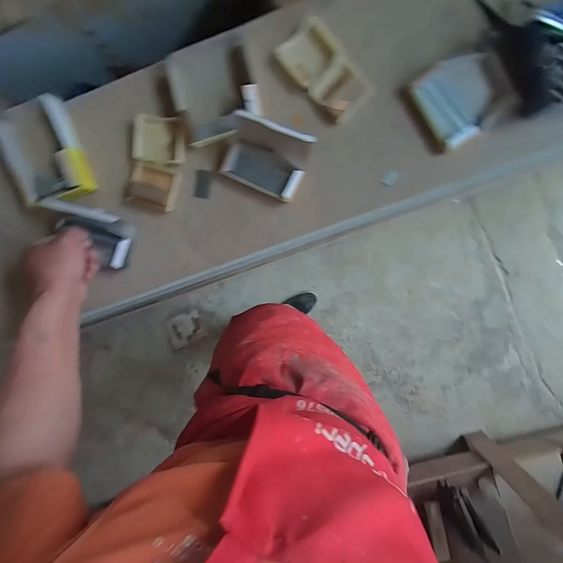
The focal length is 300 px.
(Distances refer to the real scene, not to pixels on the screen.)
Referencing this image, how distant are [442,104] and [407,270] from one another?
968mm

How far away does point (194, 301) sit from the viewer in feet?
4.64

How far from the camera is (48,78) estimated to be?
0.56 meters

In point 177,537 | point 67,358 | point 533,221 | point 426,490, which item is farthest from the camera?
point 533,221

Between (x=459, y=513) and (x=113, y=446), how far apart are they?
1.47 m

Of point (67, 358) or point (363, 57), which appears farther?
point (363, 57)

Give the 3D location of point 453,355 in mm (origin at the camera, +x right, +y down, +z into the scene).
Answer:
(793, 340, 1387)

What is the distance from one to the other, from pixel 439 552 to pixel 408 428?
45.3 cm

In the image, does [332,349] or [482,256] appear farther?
[482,256]

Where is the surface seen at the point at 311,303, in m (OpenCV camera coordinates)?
(0.139, 0.100, 1.381)

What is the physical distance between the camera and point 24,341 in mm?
368

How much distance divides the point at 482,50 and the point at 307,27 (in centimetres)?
26.6

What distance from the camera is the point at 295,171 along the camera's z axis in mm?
473

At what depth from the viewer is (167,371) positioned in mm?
1462

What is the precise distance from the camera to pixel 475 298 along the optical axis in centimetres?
136.8

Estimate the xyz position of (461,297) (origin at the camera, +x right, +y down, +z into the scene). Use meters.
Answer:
(0.823, 0.075, 1.378)

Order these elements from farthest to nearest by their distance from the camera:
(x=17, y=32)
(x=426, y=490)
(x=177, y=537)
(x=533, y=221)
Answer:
(x=533, y=221) → (x=426, y=490) → (x=17, y=32) → (x=177, y=537)

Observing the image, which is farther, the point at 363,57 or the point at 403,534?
the point at 363,57

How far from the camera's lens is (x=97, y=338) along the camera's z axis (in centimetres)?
141.9

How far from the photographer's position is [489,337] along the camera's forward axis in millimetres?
1370

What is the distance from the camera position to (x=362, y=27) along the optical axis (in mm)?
501

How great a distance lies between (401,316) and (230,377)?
113.0 cm

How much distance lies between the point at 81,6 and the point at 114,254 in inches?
15.89
